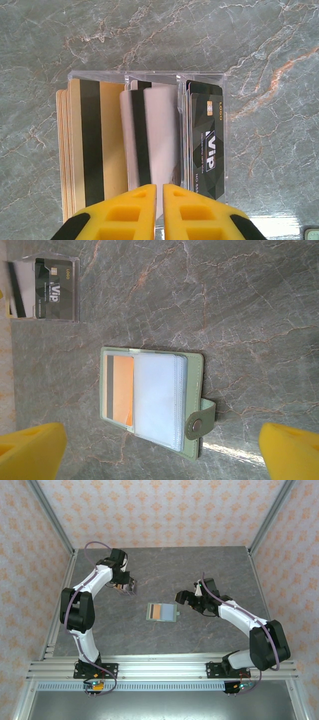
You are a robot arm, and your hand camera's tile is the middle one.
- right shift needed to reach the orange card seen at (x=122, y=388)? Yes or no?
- no
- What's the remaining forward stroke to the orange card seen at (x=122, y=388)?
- I'd say 13.5 cm.
